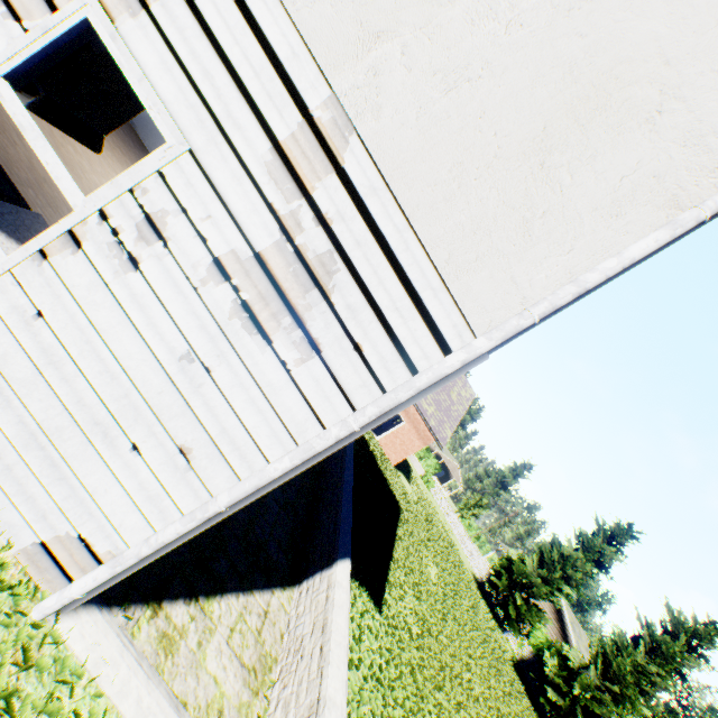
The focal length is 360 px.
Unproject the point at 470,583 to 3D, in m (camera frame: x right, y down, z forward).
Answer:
(7.67, 15.45, 24.66)

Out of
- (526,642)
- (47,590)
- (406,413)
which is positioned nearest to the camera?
(47,590)

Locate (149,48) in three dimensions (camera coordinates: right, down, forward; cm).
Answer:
(-126, -187, 216)

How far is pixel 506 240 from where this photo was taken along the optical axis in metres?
2.29

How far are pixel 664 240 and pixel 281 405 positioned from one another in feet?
8.50

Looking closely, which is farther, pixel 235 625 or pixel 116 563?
pixel 235 625

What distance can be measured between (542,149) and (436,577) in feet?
58.2

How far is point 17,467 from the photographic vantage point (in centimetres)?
243

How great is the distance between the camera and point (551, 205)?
2268 mm

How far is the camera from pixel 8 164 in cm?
481

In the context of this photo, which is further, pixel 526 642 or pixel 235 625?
pixel 526 642

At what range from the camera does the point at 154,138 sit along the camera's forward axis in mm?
11617

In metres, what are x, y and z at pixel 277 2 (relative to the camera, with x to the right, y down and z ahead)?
(-0.48, -2.12, 2.14)

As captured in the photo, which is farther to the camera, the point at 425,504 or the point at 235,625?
the point at 425,504

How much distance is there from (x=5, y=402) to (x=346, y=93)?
2.97 metres

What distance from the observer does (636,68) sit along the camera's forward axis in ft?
7.17

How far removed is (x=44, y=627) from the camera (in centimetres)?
244

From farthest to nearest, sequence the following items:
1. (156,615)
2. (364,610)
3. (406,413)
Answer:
(406,413)
(364,610)
(156,615)

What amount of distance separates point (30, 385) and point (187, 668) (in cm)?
277

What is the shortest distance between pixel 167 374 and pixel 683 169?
354 cm

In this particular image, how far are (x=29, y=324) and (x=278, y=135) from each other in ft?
6.61

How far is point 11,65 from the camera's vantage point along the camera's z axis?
2158 mm

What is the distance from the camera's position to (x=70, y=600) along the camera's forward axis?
240 centimetres
